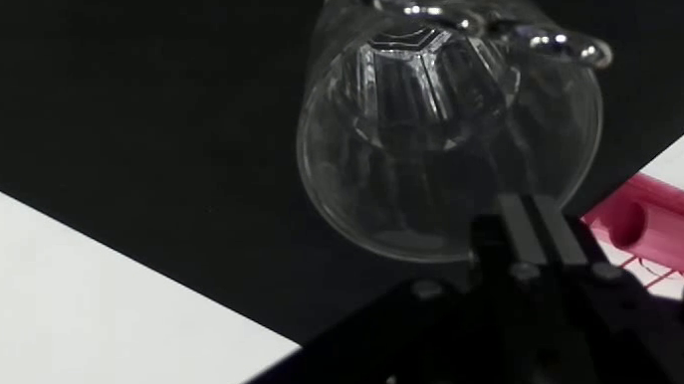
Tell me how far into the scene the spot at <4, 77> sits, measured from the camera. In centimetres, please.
28.8 cm
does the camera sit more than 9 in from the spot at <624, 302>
no
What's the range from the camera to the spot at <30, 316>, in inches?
14.6 in
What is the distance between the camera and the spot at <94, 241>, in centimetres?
34.2 cm
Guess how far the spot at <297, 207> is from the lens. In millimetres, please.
332 mm
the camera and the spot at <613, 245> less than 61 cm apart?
yes
